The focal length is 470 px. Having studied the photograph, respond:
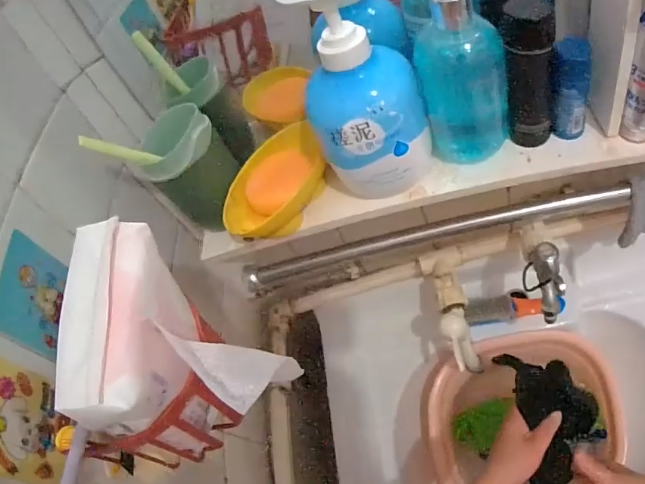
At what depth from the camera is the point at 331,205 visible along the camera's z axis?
42.9cm

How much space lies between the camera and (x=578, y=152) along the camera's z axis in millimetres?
361

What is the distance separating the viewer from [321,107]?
33.9cm

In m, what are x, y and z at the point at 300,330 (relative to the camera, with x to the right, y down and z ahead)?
(-0.033, 0.123, 0.657)

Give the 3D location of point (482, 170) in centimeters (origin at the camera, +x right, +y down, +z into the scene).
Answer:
(13.4, -6.4, 38.3)

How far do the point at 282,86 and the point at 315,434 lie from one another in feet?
1.452

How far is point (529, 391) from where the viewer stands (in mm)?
453

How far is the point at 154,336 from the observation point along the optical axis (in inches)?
9.01

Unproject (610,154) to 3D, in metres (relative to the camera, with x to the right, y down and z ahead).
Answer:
(0.247, -0.086, 0.352)

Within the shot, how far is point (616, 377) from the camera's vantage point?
1.772ft

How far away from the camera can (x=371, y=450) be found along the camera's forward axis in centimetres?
60.0

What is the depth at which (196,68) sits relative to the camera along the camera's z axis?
0.421 meters

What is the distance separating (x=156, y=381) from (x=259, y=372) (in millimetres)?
64

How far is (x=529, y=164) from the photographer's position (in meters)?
0.372
